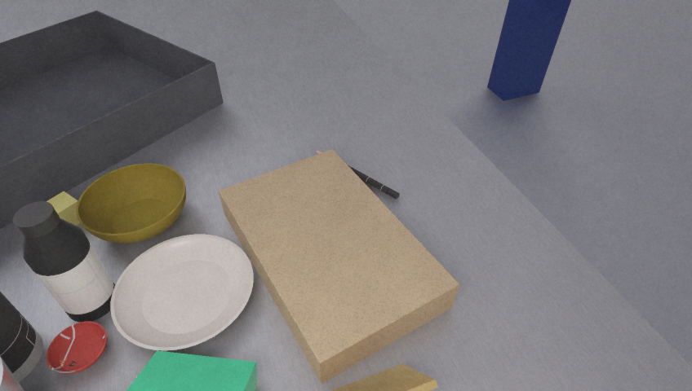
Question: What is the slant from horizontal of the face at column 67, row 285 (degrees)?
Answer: 90 degrees

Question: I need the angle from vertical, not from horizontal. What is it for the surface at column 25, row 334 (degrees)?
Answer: 0 degrees

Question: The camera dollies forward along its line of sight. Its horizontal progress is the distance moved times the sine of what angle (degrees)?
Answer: 46 degrees

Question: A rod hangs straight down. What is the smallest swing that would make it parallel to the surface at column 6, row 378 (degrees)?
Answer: 6 degrees

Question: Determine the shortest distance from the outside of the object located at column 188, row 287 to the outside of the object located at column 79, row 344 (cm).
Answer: 1 cm

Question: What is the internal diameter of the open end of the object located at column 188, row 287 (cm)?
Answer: 13 cm

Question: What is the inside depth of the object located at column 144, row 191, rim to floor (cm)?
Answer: 4 cm

